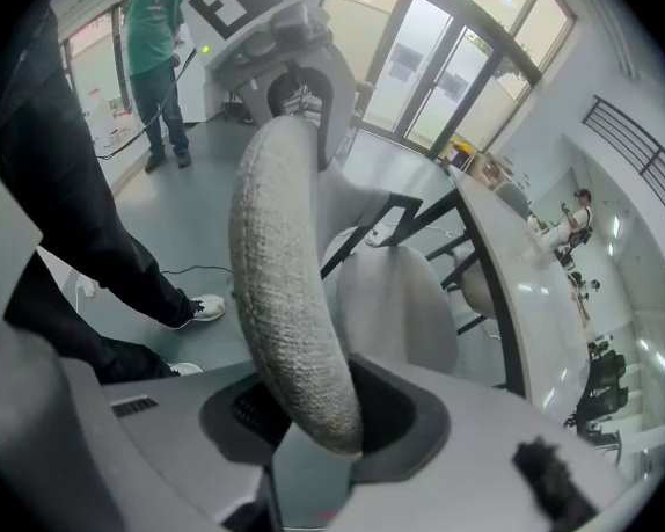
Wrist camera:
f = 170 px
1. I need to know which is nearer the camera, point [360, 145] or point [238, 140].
Point [238, 140]
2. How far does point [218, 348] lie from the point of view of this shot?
About 0.66 meters
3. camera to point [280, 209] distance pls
About 0.07 meters
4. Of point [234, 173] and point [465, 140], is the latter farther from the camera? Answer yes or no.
Yes
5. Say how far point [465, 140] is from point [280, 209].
About 4.05 meters
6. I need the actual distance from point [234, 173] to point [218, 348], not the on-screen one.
About 1.27 meters
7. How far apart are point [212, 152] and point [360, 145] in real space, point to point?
About 1.82 meters
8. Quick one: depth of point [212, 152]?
About 1.25 meters
